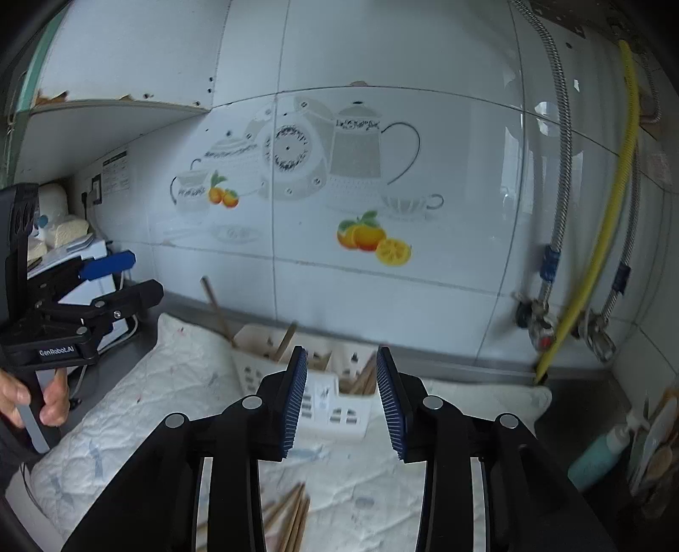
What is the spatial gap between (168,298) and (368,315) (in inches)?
17.40

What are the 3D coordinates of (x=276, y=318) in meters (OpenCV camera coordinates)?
(-0.107, 0.051, 0.432)

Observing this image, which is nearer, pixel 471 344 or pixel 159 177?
pixel 471 344

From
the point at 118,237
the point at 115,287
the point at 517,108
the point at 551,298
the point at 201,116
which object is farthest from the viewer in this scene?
the point at 118,237

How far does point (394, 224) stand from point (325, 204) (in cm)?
9.4

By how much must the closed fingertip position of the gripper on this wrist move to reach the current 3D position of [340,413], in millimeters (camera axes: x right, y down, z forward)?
(0, 126, 184)

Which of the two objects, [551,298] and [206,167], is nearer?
[551,298]

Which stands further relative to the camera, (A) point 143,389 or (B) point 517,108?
(A) point 143,389

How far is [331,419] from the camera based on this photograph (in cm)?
32.1

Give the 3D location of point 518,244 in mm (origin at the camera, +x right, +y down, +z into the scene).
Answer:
(232, -57, 276)

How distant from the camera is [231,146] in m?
0.330

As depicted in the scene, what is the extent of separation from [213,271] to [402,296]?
0.328m

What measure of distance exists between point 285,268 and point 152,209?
338 millimetres

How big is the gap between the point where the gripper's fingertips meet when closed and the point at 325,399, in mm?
201

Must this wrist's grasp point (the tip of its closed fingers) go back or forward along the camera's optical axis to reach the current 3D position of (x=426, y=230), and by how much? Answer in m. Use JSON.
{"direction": "forward", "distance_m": 0.179}

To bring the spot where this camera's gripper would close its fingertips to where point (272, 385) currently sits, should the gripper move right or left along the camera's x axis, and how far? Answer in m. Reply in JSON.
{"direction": "left", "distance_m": 0.026}

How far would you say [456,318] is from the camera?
342 millimetres

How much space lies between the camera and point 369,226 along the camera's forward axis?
32.7 centimetres

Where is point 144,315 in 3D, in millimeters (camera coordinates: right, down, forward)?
(-520, 72, 555)

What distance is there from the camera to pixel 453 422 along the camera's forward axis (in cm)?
6.6

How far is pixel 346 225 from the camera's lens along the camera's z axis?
0.335m

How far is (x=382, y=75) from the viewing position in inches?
9.47

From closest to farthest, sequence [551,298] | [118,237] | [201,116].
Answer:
[551,298], [201,116], [118,237]

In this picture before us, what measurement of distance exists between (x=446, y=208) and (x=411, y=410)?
0.277 meters

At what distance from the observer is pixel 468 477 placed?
0.046 meters

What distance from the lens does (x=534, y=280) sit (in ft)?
0.932

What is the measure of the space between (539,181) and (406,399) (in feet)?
1.064
